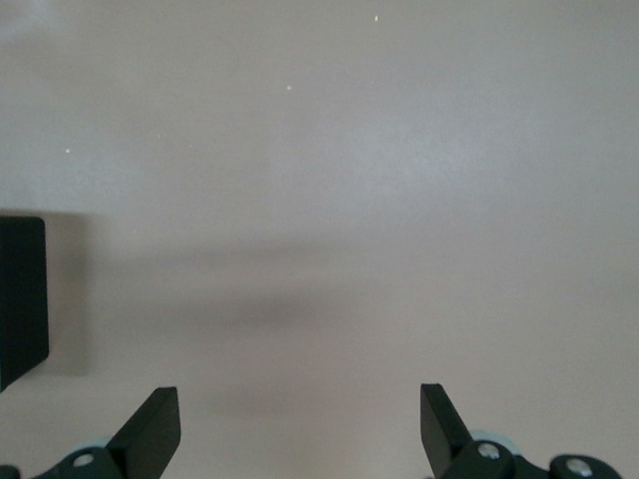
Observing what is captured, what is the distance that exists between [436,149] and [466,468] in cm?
52.4

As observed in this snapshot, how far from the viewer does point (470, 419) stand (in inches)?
23.87

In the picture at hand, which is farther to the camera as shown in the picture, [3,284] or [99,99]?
[99,99]

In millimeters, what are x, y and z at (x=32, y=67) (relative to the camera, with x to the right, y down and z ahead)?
(-415, -249, 599)

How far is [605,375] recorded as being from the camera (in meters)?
0.586

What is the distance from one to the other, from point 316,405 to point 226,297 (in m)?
0.214

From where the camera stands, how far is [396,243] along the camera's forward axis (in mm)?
588

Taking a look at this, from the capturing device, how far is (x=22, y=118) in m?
0.608

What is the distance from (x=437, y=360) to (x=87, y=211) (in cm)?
56.6

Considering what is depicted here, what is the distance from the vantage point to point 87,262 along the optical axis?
0.624 meters

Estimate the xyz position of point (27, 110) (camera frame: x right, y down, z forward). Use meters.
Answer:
(-0.428, -0.189, 0.606)

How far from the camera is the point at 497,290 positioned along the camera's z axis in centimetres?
58.4

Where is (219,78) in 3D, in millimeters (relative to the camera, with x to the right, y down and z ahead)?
(-141, -227, 582)

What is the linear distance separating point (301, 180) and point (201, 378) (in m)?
0.339

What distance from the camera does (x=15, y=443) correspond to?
66.3cm

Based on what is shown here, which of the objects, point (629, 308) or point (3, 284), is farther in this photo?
point (629, 308)

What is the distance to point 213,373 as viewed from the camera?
0.627m

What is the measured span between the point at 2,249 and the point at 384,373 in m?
0.546

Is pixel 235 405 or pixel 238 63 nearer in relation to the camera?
pixel 238 63

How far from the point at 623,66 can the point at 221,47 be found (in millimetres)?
549

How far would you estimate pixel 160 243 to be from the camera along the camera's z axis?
612 millimetres
